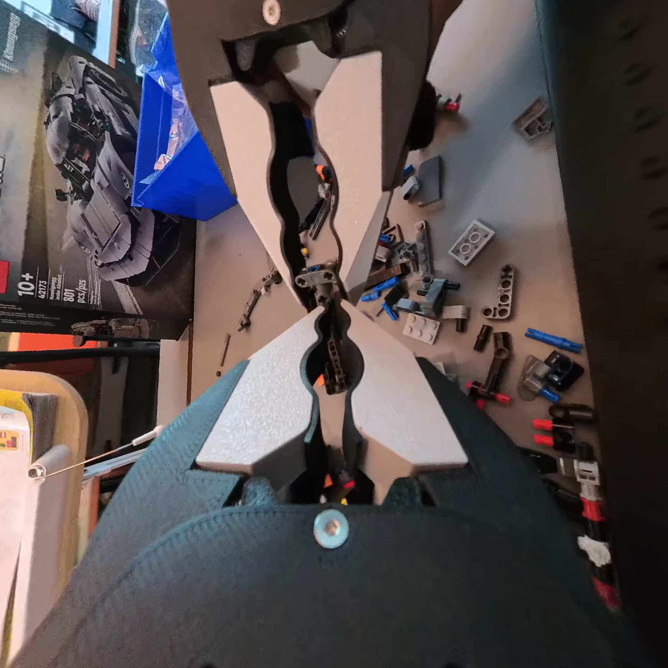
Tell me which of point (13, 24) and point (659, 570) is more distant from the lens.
Point (13, 24) is more distant.
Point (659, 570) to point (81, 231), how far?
59.8 cm
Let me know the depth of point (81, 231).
Close to 38.9 cm.
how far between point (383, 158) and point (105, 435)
About 141.2 cm apart.
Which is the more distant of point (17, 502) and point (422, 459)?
Point (17, 502), it's more distant.
